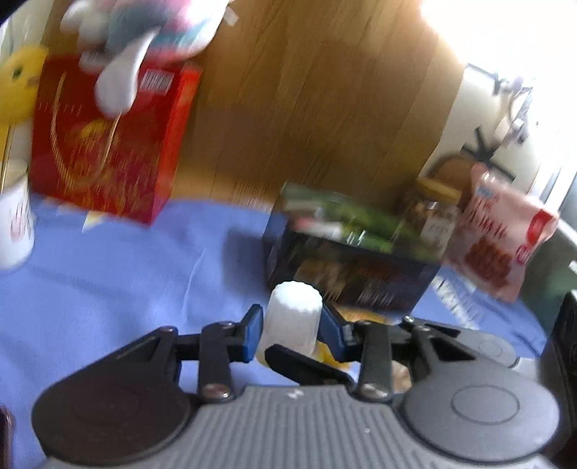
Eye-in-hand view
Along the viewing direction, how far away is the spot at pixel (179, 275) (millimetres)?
251 millimetres
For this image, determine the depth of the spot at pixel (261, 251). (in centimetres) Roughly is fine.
34 centimetres
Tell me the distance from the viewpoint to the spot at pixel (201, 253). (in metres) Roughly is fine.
0.29 metres
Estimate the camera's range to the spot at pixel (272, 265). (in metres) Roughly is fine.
0.28 metres
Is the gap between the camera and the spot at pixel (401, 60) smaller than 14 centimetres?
no
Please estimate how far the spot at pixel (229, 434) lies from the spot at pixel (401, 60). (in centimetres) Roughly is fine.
48 centimetres
